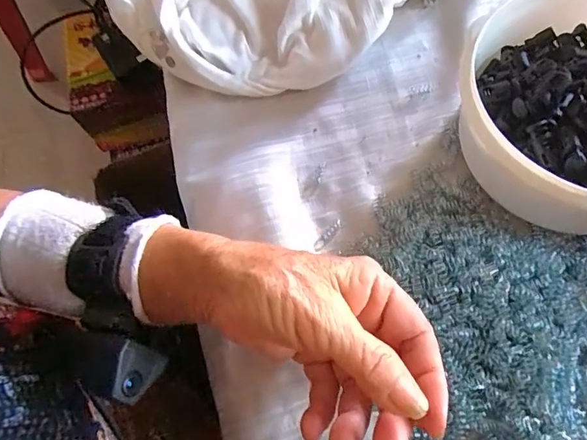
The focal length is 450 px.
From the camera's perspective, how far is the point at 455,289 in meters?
0.270

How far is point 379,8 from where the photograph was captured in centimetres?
33.3

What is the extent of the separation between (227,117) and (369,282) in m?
0.198

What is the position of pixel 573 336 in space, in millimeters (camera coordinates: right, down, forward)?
(163, 66, 253)

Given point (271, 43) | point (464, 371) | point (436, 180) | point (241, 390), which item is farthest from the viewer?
point (271, 43)

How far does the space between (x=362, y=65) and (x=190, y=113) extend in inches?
5.81

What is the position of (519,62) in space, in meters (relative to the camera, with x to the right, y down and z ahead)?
(0.146, -0.102, 0.270)

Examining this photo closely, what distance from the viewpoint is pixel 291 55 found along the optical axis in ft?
1.147

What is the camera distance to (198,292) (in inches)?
8.93

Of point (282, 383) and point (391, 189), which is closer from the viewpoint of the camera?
point (282, 383)

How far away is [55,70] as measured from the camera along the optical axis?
40.29 inches

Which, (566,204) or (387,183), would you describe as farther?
(387,183)

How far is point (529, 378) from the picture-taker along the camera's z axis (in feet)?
0.827

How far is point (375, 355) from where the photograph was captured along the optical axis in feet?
0.659

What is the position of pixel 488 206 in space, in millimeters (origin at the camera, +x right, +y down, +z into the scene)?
(138, -10, 304)

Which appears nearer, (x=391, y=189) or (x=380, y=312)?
(x=380, y=312)

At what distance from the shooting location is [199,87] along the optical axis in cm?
35.8

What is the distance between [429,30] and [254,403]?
31.6cm

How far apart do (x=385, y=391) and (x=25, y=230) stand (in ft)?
0.728

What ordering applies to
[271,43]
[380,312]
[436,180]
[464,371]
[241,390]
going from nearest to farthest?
[380,312] < [464,371] < [241,390] < [436,180] < [271,43]

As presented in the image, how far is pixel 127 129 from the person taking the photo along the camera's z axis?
855mm

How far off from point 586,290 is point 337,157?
18.4 cm

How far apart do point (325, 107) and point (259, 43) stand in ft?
0.252
